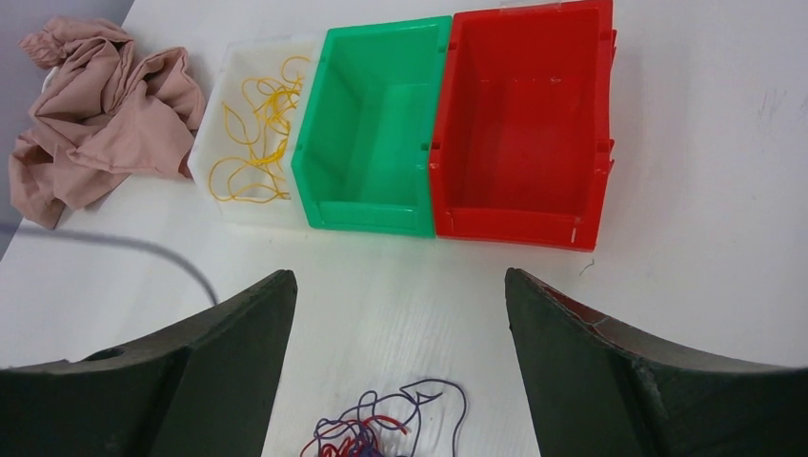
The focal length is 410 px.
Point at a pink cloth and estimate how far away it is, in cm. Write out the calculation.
Position in the image: (116, 113)
Edges: (100, 196), (117, 25)
Size in the image = √((117 - 100)² + (196 - 25)²) = 172 px
True size ≈ 23.1 cm
Depth = focal length × true size / size in the image = 410 × 23.1 / 172 = 55.1 cm
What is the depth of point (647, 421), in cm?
6.2
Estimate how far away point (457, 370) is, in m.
0.33
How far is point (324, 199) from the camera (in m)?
0.38
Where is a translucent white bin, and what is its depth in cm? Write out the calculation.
Position in the image: (256, 57)
Edges: (245, 222), (261, 39)
Size in the image = √((261 - 245)² + (222 - 39)²) = 184 px
True size ≈ 18.5 cm
Depth = focal length × true size / size in the image = 410 × 18.5 / 184 = 41.2 cm
